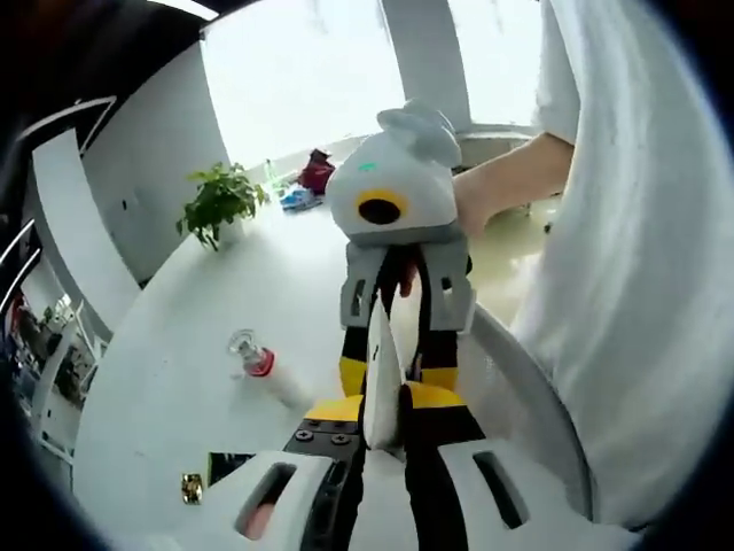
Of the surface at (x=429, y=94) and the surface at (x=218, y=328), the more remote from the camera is the surface at (x=429, y=94).
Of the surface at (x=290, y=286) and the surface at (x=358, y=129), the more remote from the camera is the surface at (x=358, y=129).
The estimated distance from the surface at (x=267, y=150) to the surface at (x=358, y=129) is 0.92 m.
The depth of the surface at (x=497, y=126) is 1.95 m.
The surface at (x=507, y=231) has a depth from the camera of 2.04 m.
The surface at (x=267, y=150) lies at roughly 2.03 m from the camera.
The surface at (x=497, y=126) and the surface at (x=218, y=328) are 2.79 m apart.
